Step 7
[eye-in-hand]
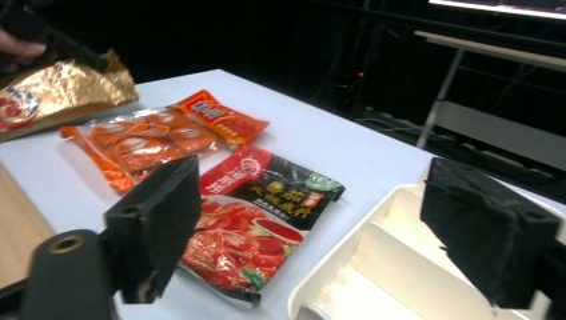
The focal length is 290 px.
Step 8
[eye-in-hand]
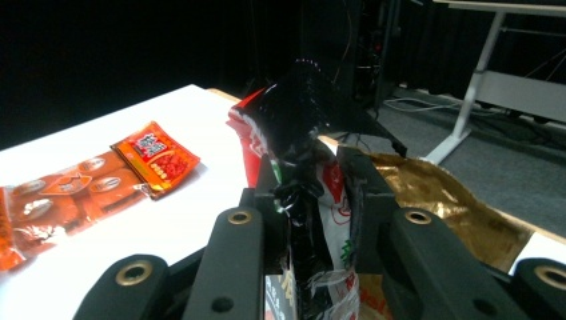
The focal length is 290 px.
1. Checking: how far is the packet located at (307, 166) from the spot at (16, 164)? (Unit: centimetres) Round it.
Approximately 60 centimeters
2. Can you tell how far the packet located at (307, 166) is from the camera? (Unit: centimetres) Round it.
Approximately 8 centimeters
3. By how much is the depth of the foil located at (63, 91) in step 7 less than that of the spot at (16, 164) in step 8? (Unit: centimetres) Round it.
7 centimeters
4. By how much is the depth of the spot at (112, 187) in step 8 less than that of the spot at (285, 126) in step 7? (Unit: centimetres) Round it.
15 centimeters
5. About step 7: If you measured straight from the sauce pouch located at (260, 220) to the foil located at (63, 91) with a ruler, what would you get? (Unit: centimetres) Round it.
Approximately 36 centimeters
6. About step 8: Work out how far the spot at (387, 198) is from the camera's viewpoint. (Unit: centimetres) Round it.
Approximately 8 centimeters
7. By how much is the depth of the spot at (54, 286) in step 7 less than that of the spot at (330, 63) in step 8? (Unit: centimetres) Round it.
147 centimeters
